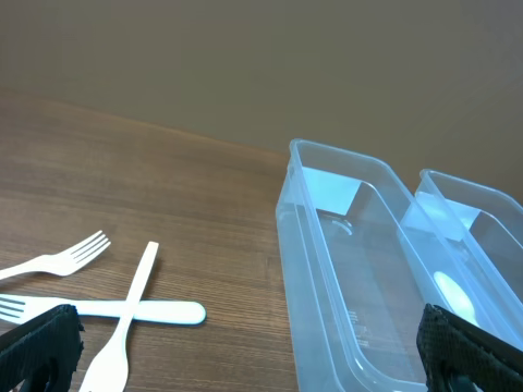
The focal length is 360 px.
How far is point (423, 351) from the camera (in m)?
0.093
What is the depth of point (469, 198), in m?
0.481
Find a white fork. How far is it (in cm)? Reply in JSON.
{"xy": [62, 262], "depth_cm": 30.3}
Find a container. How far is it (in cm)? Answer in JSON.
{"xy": [371, 261], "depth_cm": 43.1}
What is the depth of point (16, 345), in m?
0.070
